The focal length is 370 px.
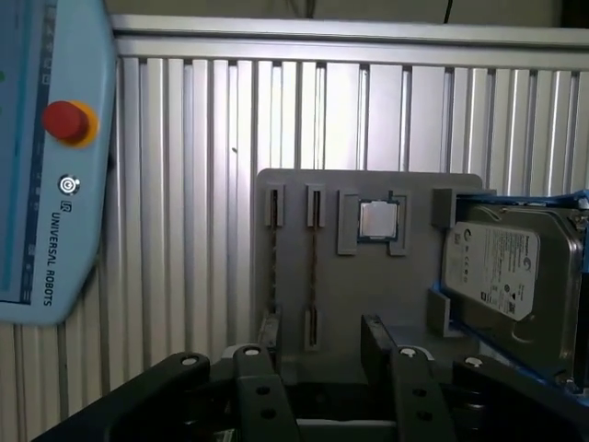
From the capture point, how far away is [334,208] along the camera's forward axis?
0.325m

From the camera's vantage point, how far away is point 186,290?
0.339 meters

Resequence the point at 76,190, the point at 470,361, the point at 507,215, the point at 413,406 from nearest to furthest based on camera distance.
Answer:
1. the point at 413,406
2. the point at 470,361
3. the point at 507,215
4. the point at 76,190

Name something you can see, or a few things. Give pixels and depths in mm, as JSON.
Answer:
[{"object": "ram", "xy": [273, 262], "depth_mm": 331}, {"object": "gray parts tray", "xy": [368, 305], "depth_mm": 337}, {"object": "processor chip", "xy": [377, 222], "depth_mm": 320}, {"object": "hard drive", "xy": [502, 267], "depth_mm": 248}]

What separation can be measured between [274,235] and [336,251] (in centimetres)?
5.8

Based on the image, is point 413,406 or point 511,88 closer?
point 413,406

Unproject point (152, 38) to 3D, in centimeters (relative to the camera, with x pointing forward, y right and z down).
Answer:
(31.9, -12.6, -16.5)

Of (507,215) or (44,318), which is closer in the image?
(507,215)

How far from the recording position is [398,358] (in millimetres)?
106

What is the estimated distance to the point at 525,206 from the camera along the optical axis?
0.229m

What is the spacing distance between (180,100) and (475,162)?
27.6 centimetres

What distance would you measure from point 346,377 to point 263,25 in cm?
33.0

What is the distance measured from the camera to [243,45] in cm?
32.1

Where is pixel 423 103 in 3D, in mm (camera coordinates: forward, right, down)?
(332, 118, -112)

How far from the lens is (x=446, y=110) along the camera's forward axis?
13.17 inches

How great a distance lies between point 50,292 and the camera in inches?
11.86

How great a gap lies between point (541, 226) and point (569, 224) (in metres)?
0.017

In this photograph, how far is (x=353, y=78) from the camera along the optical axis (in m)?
0.328
